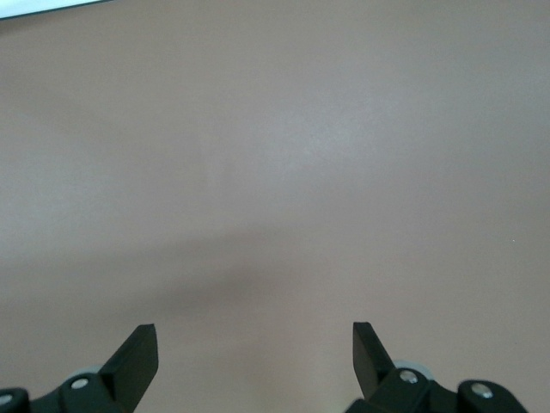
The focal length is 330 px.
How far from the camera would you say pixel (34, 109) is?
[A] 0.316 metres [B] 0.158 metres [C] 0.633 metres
C
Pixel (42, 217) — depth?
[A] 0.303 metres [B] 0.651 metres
B
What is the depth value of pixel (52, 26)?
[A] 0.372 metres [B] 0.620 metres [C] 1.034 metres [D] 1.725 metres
B
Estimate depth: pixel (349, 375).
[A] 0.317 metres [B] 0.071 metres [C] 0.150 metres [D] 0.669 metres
D
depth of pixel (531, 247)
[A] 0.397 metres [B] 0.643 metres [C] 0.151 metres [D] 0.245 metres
B
